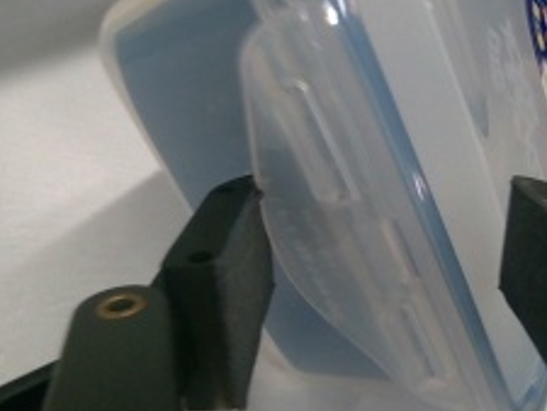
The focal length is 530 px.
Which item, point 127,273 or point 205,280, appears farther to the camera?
point 127,273

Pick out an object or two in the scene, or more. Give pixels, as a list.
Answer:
- box [421,122]

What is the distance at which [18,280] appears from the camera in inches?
5.58

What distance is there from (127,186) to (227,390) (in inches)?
3.88

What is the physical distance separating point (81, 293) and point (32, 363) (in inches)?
0.81

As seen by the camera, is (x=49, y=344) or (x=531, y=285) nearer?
(x=531, y=285)

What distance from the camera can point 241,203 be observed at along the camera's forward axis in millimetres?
100

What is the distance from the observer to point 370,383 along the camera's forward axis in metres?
0.157

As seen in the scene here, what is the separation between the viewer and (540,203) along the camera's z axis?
90mm

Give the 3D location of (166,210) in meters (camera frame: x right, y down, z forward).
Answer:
(-0.032, 0.002, 0.168)

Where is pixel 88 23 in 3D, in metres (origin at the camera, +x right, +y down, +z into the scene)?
(-0.064, -0.064, 0.199)

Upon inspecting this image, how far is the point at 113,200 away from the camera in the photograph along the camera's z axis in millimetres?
164

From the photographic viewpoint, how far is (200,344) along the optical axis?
0.270 feet

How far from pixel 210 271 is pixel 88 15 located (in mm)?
154

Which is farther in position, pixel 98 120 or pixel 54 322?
pixel 98 120

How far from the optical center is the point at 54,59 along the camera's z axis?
185 mm

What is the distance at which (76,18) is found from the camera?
198 millimetres
